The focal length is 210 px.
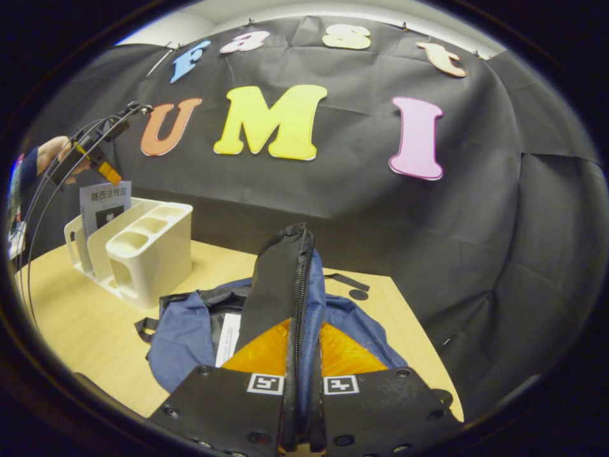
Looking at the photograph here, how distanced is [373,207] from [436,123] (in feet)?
1.250

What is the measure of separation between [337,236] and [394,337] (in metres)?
0.365

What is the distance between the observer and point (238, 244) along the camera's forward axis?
0.684 meters

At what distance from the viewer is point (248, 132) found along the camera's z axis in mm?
608

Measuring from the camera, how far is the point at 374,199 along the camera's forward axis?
57.2 cm

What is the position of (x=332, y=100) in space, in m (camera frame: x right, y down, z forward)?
(0.087, -0.461, 0.541)

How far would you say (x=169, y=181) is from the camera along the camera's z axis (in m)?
0.675

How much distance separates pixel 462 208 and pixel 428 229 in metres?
0.145

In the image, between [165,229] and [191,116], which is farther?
[191,116]

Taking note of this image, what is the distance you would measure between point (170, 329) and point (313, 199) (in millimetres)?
512

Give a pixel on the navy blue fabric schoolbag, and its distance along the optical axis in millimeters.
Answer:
(185, 330), 262 millimeters

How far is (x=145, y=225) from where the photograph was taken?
1.236ft

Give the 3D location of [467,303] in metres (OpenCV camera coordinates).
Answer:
(0.636, 0.308, 0.573)

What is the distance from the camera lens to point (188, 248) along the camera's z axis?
462 mm

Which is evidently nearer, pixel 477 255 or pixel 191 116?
pixel 477 255

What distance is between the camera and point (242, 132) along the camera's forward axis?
2.009ft

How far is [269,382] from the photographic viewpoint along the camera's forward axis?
5.7cm

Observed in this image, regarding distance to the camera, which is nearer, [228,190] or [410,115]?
[410,115]
